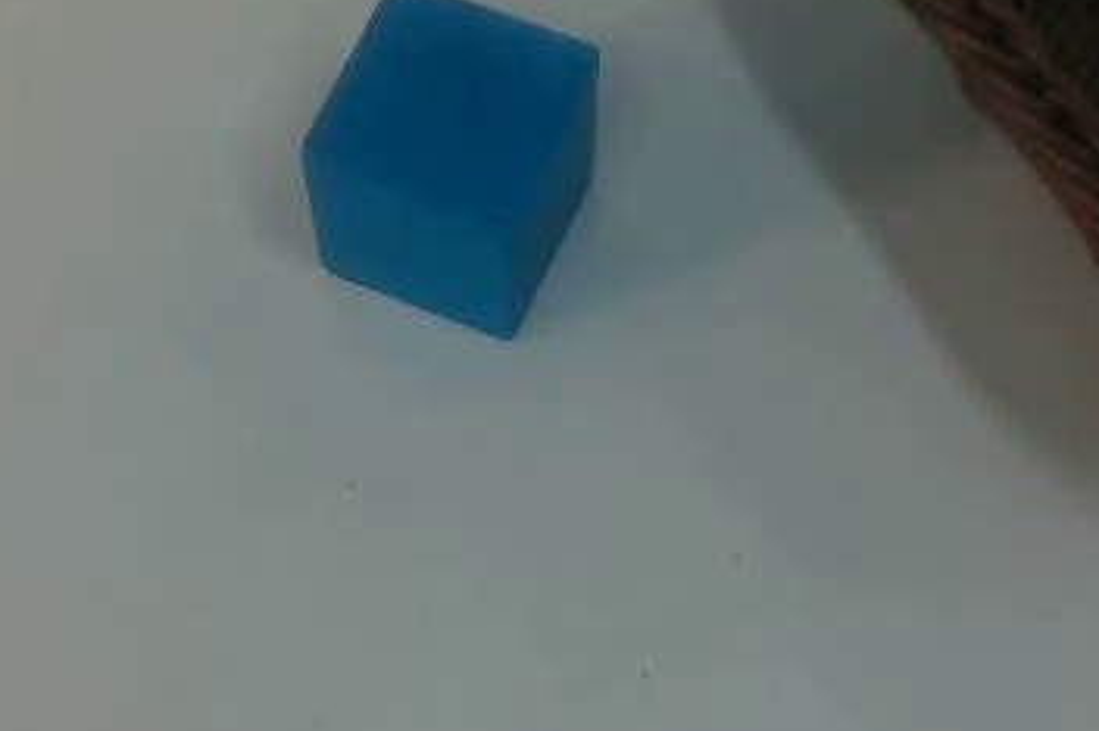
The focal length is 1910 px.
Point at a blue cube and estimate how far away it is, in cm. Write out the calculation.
Location: (454, 139)
Edge pixels: (397, 295), (503, 17)
Apparent span = √((503 - 397)² + (295 - 17)²) = 298 px
Real span ≈ 6.5 cm
Distance from the camera = focal length · real span / apparent span = 1910 · 6.5 / 298 = 41.7 cm
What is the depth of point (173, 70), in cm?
47.0
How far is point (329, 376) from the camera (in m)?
0.441
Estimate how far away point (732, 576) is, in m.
0.424
